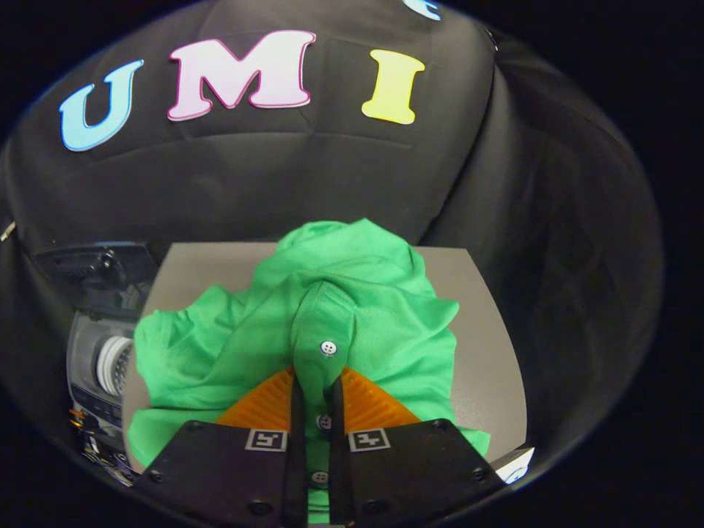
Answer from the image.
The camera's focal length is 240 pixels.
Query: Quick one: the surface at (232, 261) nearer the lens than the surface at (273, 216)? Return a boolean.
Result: True
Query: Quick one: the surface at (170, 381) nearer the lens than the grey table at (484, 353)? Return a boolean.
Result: True
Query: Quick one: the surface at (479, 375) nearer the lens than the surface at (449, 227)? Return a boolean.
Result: True
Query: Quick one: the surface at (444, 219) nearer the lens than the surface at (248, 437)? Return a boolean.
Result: False
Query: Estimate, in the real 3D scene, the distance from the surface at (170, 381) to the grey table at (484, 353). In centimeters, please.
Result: 30.8
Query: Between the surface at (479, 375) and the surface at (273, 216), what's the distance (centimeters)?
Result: 73.8
